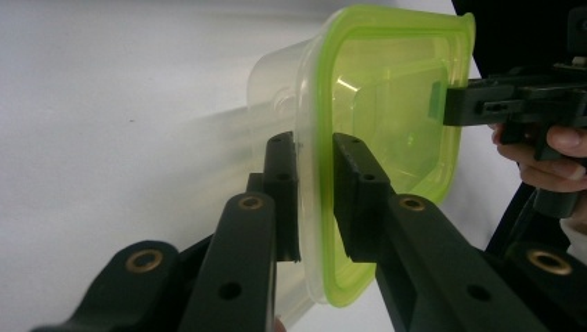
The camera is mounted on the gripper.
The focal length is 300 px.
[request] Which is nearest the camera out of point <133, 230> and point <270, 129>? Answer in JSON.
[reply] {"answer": "point <133, 230>"}
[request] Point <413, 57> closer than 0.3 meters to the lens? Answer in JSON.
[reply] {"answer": true}
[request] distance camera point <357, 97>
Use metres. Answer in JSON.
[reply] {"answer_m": 0.159}
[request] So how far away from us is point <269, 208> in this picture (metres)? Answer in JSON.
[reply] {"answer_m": 0.071}
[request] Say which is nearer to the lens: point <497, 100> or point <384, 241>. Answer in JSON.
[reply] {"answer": "point <384, 241>"}
